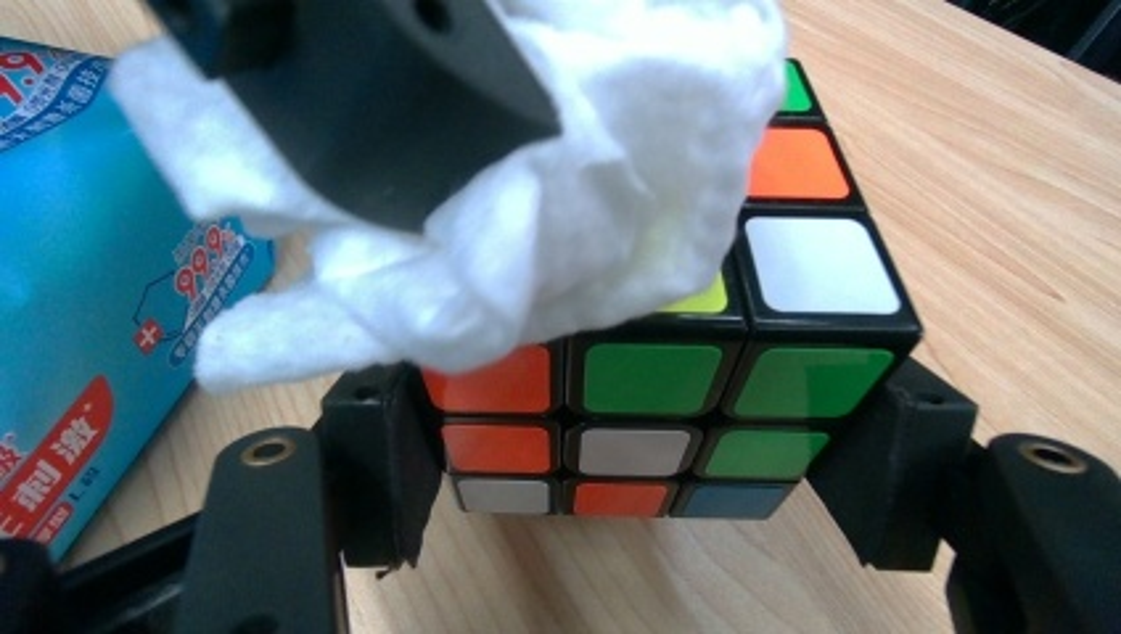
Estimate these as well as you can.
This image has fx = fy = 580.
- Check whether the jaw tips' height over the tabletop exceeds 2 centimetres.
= Yes.
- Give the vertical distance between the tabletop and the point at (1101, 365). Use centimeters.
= 0.0
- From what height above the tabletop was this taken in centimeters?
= 13.8
